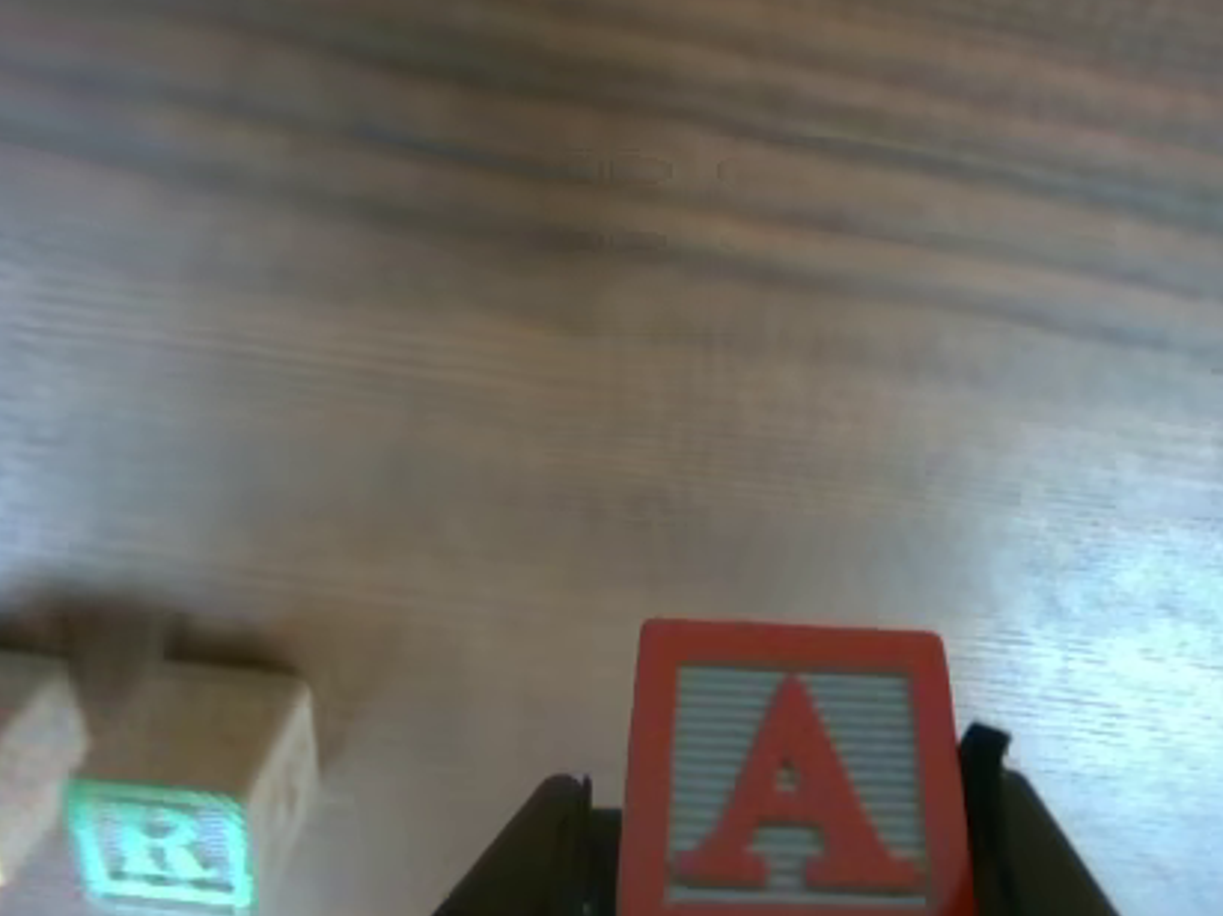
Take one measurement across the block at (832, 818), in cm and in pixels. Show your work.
Actual size ≈ 2.8 cm
Endpoints: (627, 812), (963, 822)
Size in the image = √((963 − 627)² + (822 − 812)²) = 336 px
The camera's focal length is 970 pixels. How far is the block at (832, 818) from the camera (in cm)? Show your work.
Depth = focal length × actual size ÷ size in the image = 970 × 2.8 ÷ 336 = 8.1 cm
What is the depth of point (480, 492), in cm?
16.7
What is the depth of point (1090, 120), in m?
0.138
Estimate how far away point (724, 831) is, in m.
0.082
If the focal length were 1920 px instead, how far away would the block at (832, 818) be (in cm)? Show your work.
Depth = focal length × actual size ÷ size in the image = 1920 × 2.8 ÷ 336 = 16.0 cm
